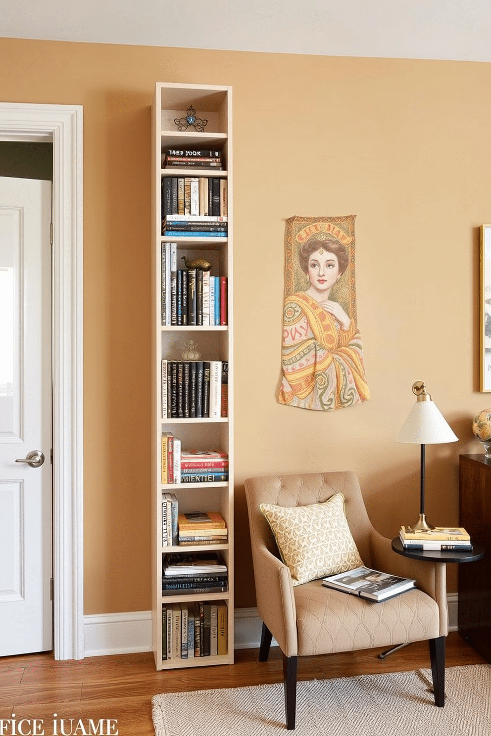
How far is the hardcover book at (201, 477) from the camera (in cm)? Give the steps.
Endpoints: (180, 476), (228, 475)
True size ≈ 20.5 cm
Apparent size = √((228 - 180)² + (476 - 475)²) = 48 px
Focal length ≈ 650 px
Depth = focal length × true size / apparent size = 650 × 20.5 / 48 = 277.6 cm
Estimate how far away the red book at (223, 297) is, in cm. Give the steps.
Endpoints: (223, 276), (223, 325)
True size ≈ 21.0 cm
Apparent size = 325 - 276 = 49 px
Depth = focal length × true size / apparent size = 650 × 21.0 / 49 = 278.6 cm
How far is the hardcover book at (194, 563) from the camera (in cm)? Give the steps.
Endpoints: (163, 568), (225, 565)
True size ≈ 27.2 cm
Apparent size = √((225 - 163)² + (568 - 565)²) = 62 px
Depth = focal length × true size / apparent size = 650 × 27.2 / 62 = 285.2 cm
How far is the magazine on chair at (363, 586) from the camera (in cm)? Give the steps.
Endpoints: (322, 580), (414, 585)
True size ≈ 36.1 cm
Apparent size = √((414 - 322)² + (585 - 580)²) = 92 px
Depth = focal length × true size / apparent size = 650 × 36.1 / 92 = 255.1 cm
